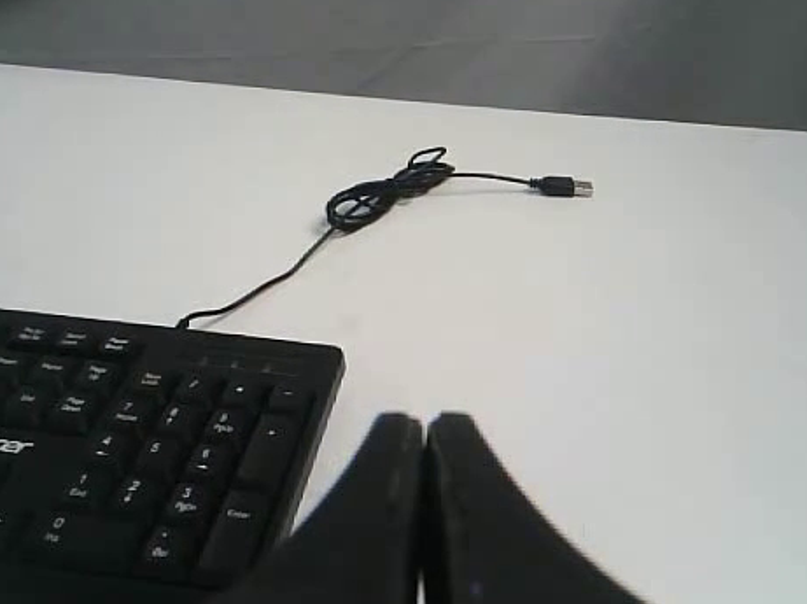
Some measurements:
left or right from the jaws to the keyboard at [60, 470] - Left
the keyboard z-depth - 30.7 centimetres
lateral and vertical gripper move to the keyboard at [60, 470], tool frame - 12.4 centimetres left; 9.7 centimetres down
